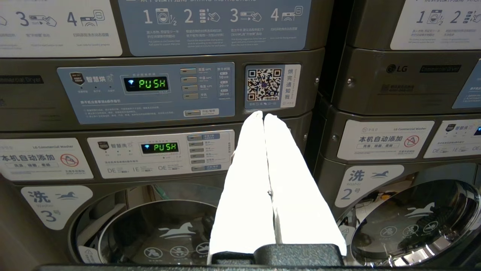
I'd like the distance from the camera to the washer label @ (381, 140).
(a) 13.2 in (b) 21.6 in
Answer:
(b)
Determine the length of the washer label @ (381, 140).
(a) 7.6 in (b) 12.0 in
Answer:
(a)
